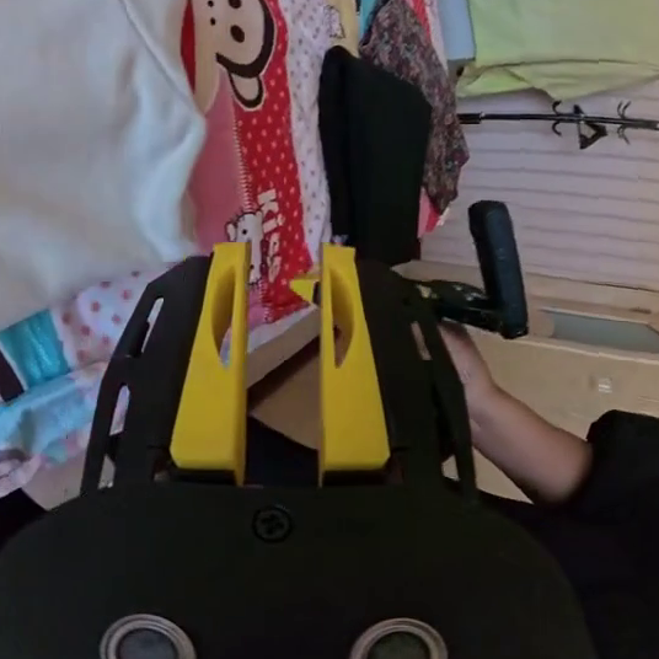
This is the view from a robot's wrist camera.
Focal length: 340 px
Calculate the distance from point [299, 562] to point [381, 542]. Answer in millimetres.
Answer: 13mm
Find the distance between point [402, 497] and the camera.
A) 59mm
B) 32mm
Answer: A
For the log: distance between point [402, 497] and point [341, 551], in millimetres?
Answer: 14mm
